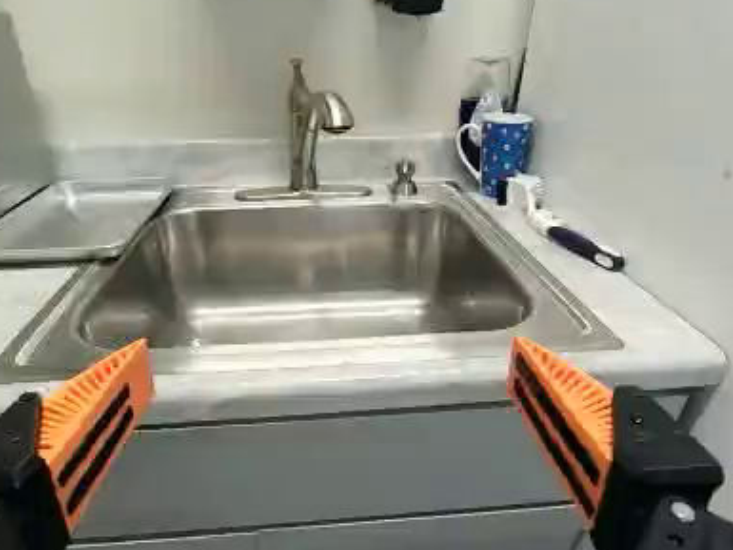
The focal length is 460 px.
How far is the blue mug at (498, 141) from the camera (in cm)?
83.5
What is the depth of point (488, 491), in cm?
49.8
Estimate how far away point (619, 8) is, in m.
0.588
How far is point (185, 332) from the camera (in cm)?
81.3
